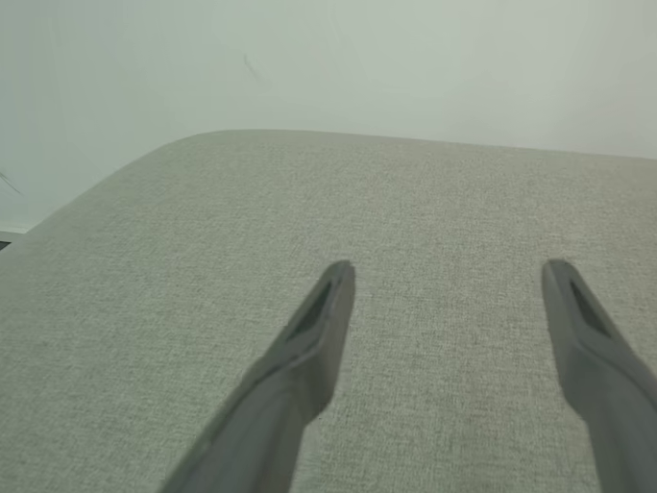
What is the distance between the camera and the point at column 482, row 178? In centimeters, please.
35.8 cm.
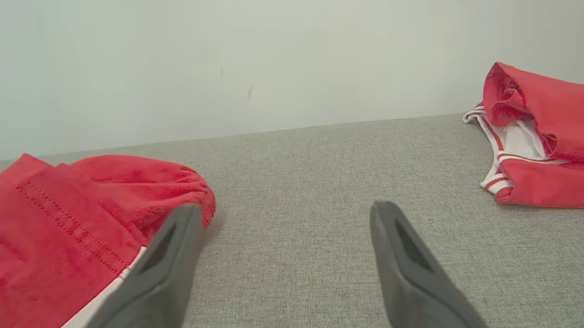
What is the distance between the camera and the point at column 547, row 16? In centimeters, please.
53.0 cm.
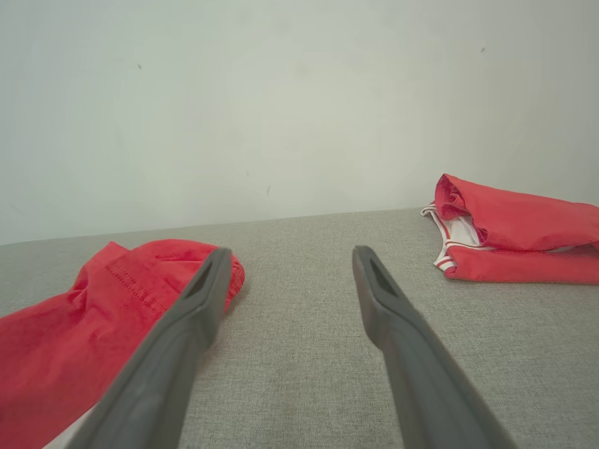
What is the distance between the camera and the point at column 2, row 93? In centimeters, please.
57.7 cm.
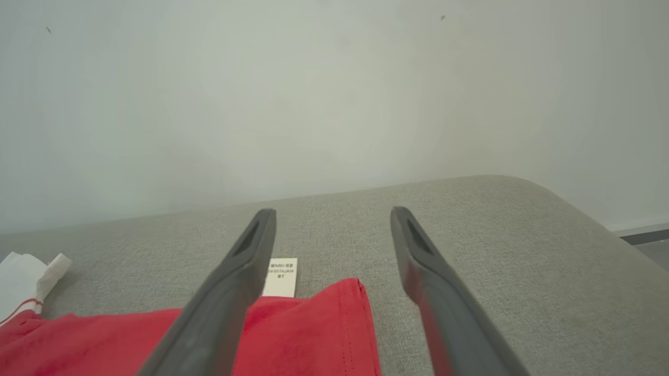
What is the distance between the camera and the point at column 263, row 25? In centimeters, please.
42.5 cm.
